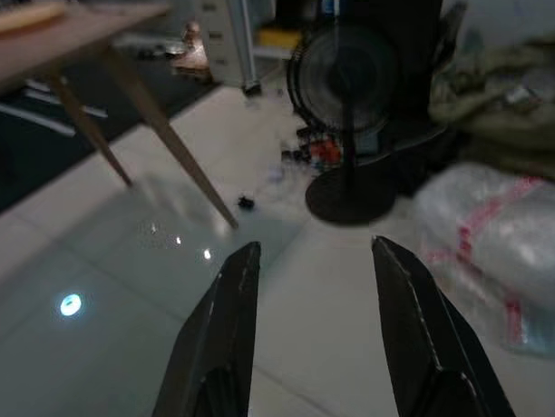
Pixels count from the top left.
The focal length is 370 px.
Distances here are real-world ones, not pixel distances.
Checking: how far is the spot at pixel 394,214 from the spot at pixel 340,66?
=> They're about 481 mm apart.
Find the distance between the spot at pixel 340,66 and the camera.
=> It's 934 mm away.
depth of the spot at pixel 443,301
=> Estimated at 79 mm.
